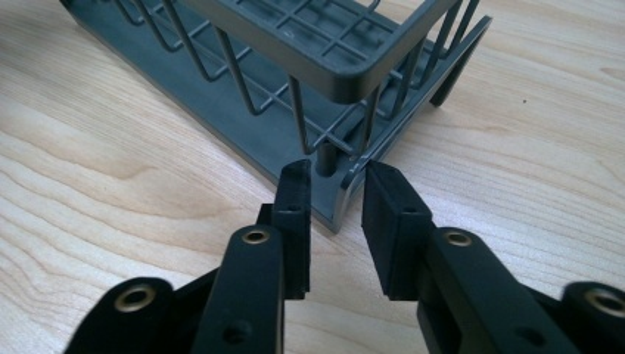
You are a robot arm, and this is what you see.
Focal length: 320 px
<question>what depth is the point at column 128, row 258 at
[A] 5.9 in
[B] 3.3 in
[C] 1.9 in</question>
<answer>A</answer>
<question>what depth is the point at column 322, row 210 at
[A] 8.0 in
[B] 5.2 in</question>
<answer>B</answer>
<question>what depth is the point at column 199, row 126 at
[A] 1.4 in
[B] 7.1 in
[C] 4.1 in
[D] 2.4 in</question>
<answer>B</answer>
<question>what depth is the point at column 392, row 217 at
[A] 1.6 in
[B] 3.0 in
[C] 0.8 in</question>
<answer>B</answer>
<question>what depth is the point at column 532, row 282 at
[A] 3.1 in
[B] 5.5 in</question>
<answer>B</answer>
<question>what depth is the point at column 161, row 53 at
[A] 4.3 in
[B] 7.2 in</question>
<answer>B</answer>
